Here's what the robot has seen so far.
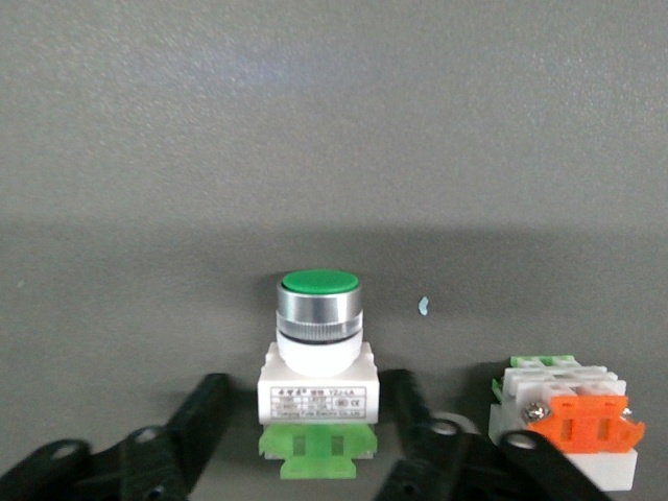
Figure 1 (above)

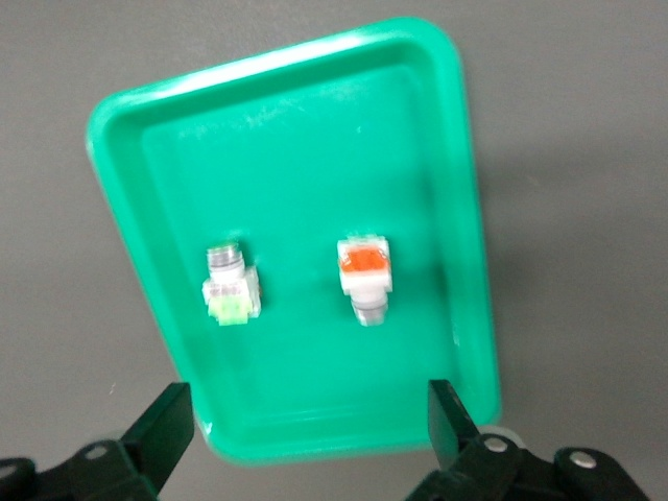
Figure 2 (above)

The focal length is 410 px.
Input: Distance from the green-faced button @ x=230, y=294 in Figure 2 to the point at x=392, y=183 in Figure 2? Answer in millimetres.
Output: Approx. 153 millimeters
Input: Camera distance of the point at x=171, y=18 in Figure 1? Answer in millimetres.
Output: Approx. 123 millimeters
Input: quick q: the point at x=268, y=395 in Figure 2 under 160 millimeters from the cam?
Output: No
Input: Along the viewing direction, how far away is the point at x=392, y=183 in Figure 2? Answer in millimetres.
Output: Approx. 306 millimeters
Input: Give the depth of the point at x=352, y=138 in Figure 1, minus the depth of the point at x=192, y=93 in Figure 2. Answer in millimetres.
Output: -145 millimeters
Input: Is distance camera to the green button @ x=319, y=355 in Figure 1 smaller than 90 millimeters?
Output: No
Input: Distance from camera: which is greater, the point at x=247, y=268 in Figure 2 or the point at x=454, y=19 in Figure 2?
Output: The point at x=247, y=268 in Figure 2
